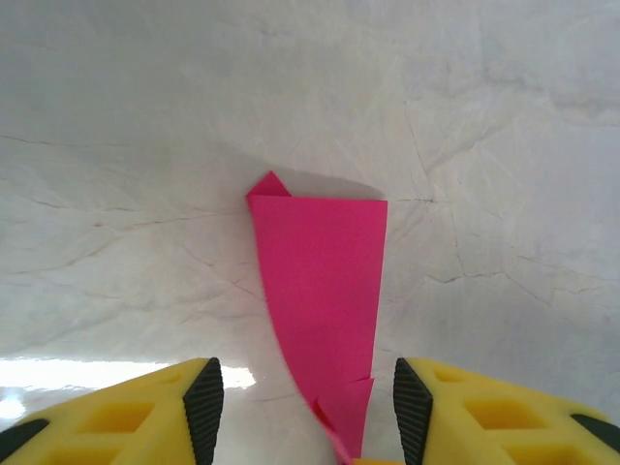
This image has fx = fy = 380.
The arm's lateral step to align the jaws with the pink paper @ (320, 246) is 0.8 cm to the right.
